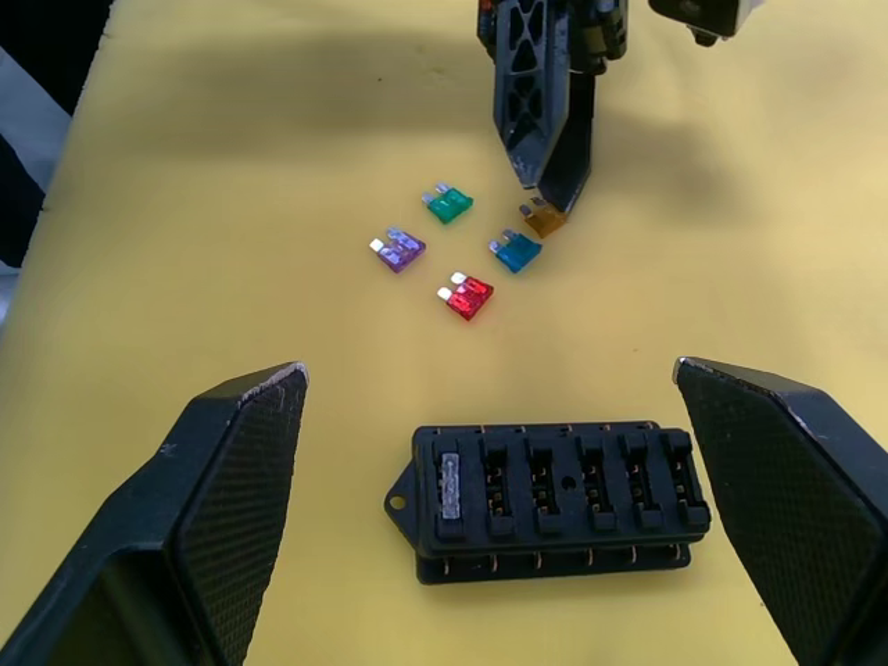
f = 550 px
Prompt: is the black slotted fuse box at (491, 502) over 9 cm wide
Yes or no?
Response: no

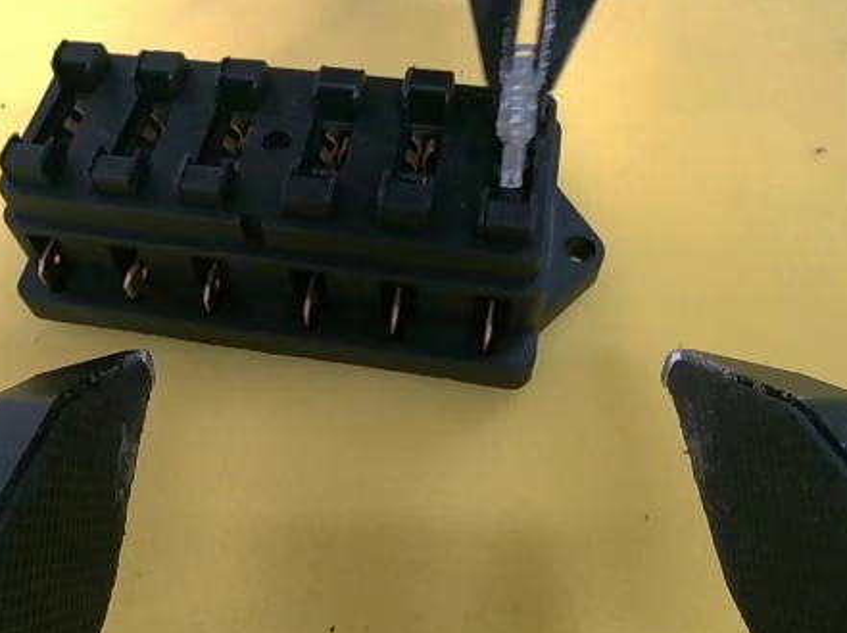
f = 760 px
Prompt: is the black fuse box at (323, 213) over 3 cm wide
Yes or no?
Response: yes

